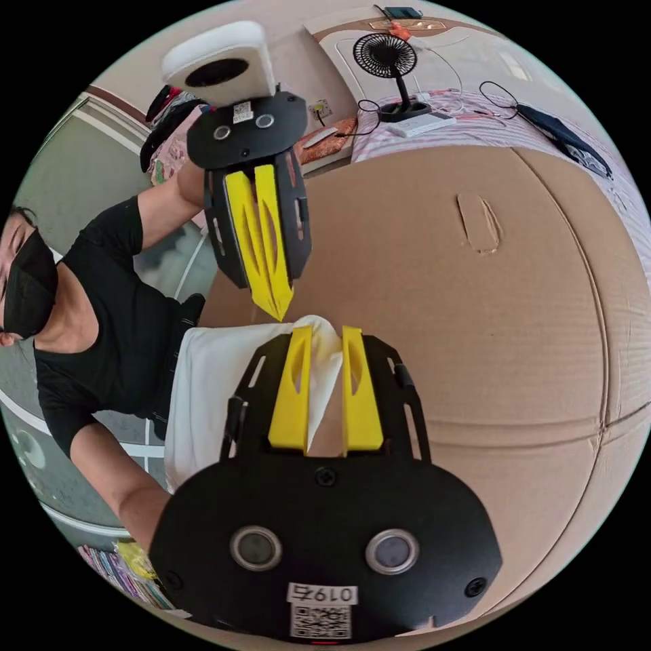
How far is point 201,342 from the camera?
400 mm

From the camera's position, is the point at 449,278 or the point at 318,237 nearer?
the point at 449,278

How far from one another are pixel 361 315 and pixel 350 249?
0.155 m

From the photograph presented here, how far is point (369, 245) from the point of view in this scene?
1.156 ft

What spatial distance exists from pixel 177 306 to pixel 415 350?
0.881 metres

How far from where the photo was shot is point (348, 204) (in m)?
0.426

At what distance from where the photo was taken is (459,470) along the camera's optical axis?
16.9cm

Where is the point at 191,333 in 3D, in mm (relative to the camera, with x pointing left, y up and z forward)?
(397, -5, 471)

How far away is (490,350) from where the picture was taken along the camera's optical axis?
19.9 cm

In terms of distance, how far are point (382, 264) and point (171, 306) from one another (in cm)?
81.5

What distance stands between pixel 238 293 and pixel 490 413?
25.02 inches

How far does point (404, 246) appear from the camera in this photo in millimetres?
313

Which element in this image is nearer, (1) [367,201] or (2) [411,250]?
(2) [411,250]

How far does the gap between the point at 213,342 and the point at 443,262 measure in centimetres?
48.5

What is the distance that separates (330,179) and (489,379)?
68.9 centimetres

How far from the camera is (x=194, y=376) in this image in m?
0.376

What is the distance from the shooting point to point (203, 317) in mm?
617

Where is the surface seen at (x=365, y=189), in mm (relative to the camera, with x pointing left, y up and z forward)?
(-100, 378, 419)

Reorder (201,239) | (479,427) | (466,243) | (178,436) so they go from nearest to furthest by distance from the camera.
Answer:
1. (479,427)
2. (466,243)
3. (178,436)
4. (201,239)

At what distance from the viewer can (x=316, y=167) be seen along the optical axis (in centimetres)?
84.9

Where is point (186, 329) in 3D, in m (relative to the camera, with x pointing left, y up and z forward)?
(0.559, 0.009, 0.632)

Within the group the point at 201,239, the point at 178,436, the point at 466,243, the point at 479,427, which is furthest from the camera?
the point at 201,239

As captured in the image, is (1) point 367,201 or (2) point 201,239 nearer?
(1) point 367,201
